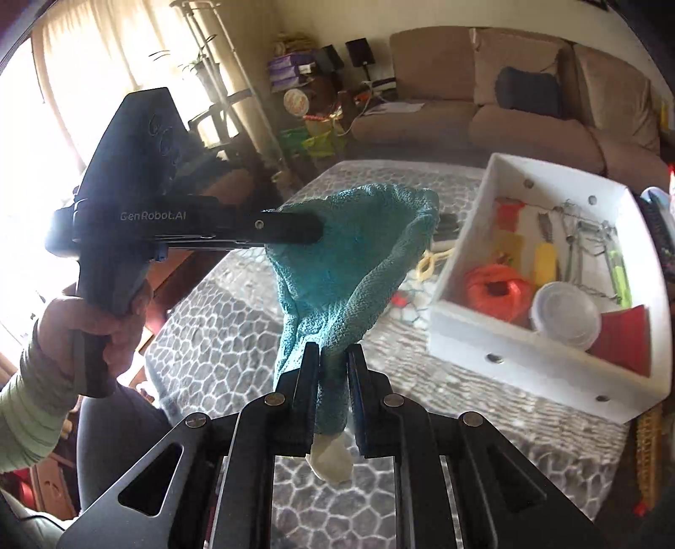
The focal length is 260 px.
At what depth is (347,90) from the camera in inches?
41.97

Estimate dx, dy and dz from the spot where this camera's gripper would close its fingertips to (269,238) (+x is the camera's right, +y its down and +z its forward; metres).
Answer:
(-0.035, -0.059, 0.010)

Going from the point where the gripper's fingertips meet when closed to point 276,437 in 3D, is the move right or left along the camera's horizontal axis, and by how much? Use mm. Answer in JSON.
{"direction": "left", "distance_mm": 17}

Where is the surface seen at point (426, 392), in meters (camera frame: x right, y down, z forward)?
(0.108, 0.127, 0.261)

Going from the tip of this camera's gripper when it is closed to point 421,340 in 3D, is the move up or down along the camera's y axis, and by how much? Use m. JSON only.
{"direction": "down", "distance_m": 0.039}

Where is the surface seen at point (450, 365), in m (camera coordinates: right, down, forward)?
(0.140, 0.101, 0.273)

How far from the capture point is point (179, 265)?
2.941 feet

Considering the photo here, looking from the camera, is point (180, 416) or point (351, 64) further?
point (351, 64)

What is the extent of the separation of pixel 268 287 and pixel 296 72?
6.012 feet

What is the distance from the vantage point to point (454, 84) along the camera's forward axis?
3.395 ft

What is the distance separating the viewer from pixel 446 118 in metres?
0.902

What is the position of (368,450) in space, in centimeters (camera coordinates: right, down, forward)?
(1.0, 4.8, 6.1)

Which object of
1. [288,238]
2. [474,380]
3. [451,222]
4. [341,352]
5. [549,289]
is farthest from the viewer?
[451,222]

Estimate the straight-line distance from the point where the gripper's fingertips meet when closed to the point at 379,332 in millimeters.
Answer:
219

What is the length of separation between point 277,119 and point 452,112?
4.587ft

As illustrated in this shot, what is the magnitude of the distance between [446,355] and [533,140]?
3.224 feet

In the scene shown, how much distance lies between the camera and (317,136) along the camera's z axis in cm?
142.2

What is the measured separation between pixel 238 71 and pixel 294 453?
82.75 inches

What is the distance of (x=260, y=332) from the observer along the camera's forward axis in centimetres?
39.6

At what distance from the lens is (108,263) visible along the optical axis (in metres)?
0.095

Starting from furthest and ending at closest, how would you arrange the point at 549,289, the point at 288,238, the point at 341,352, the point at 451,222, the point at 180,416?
the point at 451,222 → the point at 180,416 → the point at 549,289 → the point at 288,238 → the point at 341,352

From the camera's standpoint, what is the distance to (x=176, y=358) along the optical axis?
0.410 meters

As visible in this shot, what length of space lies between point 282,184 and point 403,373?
1294 mm

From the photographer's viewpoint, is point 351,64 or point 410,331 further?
point 351,64

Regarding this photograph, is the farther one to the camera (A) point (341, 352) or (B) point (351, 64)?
(B) point (351, 64)

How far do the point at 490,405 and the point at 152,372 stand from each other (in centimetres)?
56.2

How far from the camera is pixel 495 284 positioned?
22.7 centimetres
